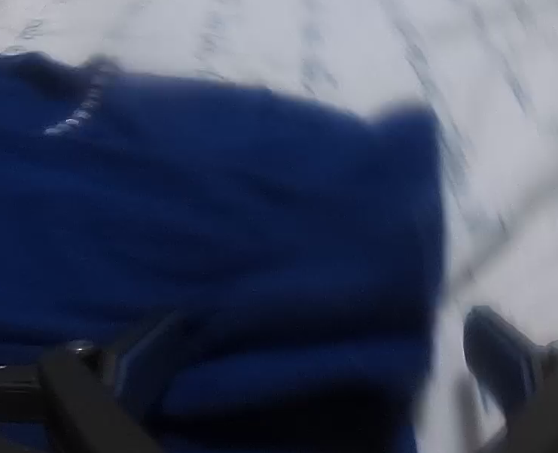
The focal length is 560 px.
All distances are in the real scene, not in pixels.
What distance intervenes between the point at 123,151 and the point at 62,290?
0.077 meters

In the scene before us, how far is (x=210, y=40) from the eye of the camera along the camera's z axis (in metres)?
0.343

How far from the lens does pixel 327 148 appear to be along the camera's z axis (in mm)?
232

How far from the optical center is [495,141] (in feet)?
0.868

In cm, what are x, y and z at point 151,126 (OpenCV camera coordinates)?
(-5.6, -4.3, 23.8)

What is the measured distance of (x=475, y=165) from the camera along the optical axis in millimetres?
246

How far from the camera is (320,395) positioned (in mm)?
137

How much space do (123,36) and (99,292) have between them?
23.3 centimetres

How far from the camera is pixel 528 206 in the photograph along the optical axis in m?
0.225

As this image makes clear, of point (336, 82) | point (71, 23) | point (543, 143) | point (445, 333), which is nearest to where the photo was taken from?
point (445, 333)

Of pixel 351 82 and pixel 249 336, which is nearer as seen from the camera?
pixel 249 336

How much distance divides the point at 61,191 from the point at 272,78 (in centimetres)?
14.7

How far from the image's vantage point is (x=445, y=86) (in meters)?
0.308

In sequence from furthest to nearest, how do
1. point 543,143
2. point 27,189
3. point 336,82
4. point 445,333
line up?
point 336,82 → point 543,143 → point 27,189 → point 445,333

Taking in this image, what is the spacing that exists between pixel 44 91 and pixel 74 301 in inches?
6.25

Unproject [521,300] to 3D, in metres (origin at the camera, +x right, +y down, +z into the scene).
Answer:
(0.085, 0.027, 0.186)

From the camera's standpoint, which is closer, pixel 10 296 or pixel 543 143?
pixel 10 296

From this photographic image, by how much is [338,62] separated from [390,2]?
0.449 ft

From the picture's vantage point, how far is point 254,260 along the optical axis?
17.0 centimetres

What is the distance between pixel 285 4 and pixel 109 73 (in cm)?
18.8

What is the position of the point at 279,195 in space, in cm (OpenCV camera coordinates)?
(0.0, -1.1, 19.4)

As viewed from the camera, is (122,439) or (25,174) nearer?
(122,439)

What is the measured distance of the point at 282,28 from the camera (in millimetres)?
363
